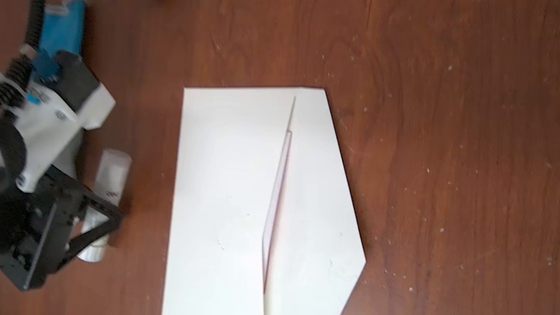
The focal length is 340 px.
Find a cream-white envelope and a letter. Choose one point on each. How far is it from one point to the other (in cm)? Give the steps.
Cream-white envelope: pixel (225, 221), depth ≈ 28.9 cm
Letter: pixel (277, 201), depth ≈ 26.8 cm
Gap in the image plane ≈ 4.5 cm
Depth gap = 28.9 − 26.8 = 2.1 cm
Straight-line distance = √(gap in the image plane² + depth gap²) = √(4.5² + 2.1²) = 5.0 cm
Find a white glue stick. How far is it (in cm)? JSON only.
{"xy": [112, 174], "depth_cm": 32.5}
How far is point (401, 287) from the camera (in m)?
0.229
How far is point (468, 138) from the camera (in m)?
0.216
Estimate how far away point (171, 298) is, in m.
0.310
